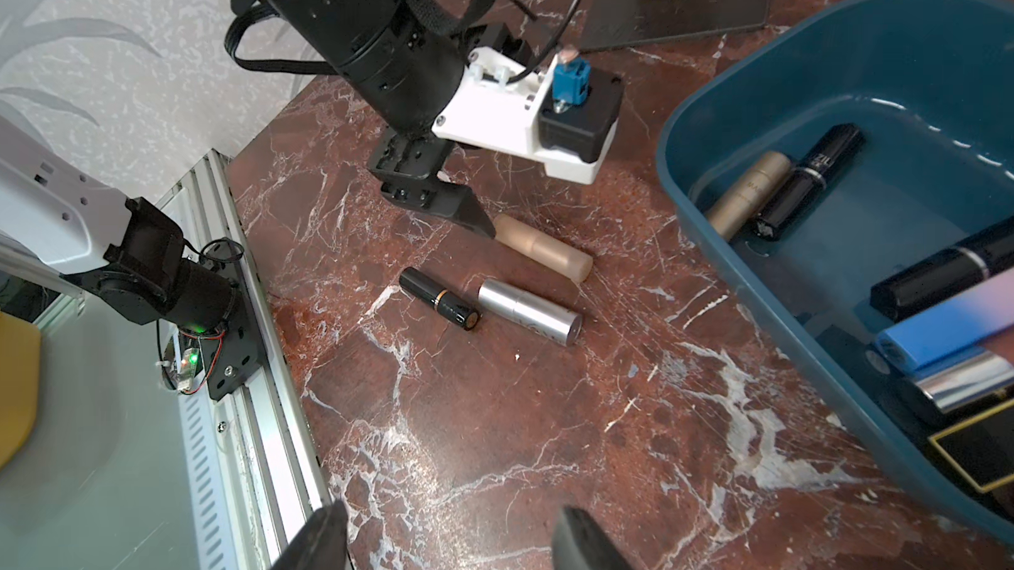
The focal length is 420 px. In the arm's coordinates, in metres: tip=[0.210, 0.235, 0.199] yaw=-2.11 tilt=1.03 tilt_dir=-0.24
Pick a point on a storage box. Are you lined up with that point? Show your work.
Storage box: at (915, 34)
Going straight down, the gripper lands at: (596, 531)
Error right in the picture ~ 0.213 m
Error up in the picture ~ 0.224 m
Picture right, in the arm's axes = (cos(yaw), sin(yaw)) = (cos(-2.11), sin(-2.11)) = (-0.513, -0.858)
Picture up, in the arm's axes = (-sin(yaw), cos(yaw)) = (0.858, -0.513)
Move = error right * picture right + error up * picture up = 0.213 * (-0.513, -0.858) + 0.224 * (0.858, -0.513) = (0.083, -0.298) m
Target = tip + move = (0.210, 0.235) + (0.083, -0.298) = (0.293, -0.063) m
Length of the move = sqrt(0.083**2 + (-0.298)**2) = 0.309 m
Lined up (within 0.02 m)? 0.309 >= 0.02, so no
